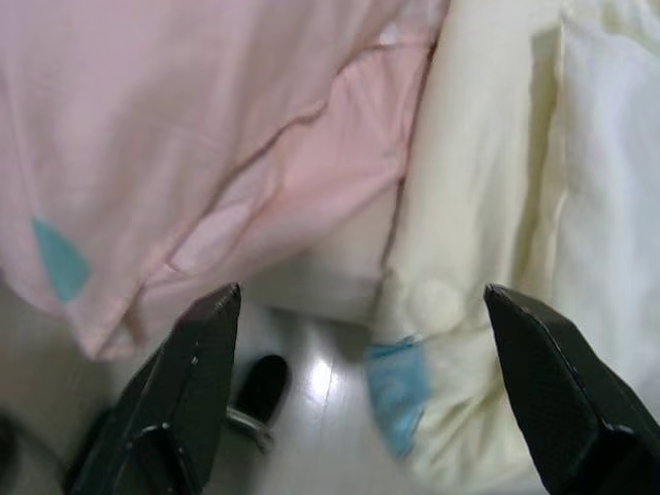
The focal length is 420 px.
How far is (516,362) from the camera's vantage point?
0.096 meters

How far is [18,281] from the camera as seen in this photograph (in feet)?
0.617

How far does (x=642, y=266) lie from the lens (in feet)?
0.582

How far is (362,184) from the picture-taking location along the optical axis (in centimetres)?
27.6

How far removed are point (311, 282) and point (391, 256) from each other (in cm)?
8.7

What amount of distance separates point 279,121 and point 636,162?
0.199m

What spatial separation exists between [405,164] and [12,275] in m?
0.207

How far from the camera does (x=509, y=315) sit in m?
0.100

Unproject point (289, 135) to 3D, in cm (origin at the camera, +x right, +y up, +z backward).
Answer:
(-2.8, 7.3, -28.3)

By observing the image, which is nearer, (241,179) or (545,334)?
(545,334)

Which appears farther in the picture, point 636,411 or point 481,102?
point 481,102

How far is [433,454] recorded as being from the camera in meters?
0.206

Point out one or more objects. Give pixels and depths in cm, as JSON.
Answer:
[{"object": "floor", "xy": [308, 386], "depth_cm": 65.6}]

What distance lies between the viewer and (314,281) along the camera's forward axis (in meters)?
0.314

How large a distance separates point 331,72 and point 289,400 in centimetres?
51.4

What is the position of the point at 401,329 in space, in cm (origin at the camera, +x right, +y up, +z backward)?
(4.0, -4.9, -23.5)

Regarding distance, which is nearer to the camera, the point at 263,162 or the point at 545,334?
the point at 545,334

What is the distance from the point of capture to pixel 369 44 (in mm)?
298
